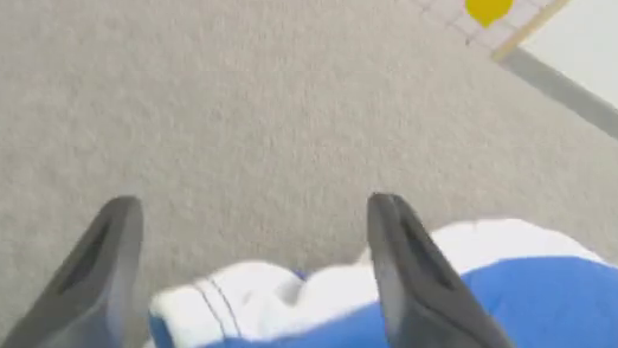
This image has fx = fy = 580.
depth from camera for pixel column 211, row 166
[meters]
around 0.231 meters
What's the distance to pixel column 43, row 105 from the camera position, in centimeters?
around 20.4 centimeters
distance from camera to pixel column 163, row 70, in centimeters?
around 24.5 centimeters
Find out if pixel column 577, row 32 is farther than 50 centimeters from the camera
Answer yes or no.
yes
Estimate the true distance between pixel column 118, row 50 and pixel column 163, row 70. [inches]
around 0.8 inches
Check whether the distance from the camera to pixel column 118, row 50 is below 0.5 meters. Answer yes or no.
yes
